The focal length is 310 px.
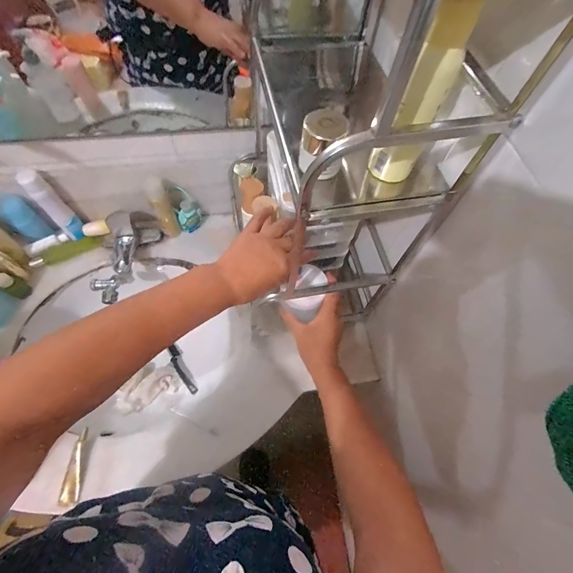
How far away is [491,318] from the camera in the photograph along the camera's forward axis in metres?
0.295

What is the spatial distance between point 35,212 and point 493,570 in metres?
0.920

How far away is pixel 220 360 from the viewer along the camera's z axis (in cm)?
72.3

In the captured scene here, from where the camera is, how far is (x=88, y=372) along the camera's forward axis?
0.819ft

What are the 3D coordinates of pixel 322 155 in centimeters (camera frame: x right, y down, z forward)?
(2.8, -10.0, 23.5)

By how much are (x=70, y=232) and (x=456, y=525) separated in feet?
2.732

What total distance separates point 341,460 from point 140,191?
23.59 inches

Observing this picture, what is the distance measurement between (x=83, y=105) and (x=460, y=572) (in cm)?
129.5

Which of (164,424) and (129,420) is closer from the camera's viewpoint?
(164,424)

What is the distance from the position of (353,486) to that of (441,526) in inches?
7.16

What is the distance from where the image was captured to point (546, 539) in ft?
1.028

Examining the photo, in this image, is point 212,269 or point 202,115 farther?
point 202,115

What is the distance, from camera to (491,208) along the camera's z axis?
0.915ft

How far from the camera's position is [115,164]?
58.1 centimetres

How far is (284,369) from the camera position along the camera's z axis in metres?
0.552

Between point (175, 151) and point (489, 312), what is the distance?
558mm

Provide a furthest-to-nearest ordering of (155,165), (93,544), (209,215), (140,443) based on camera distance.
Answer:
1. (209,215)
2. (155,165)
3. (140,443)
4. (93,544)

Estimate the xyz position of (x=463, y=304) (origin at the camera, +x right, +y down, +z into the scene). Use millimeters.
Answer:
(191, 20, 333)

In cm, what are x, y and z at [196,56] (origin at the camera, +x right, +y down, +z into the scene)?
(-26.1, -66.7, 89.7)

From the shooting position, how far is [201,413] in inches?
21.02

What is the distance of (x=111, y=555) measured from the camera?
0.748 feet

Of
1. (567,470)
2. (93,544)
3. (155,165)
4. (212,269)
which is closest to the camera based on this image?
(567,470)

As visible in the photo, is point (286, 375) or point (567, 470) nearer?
point (567, 470)
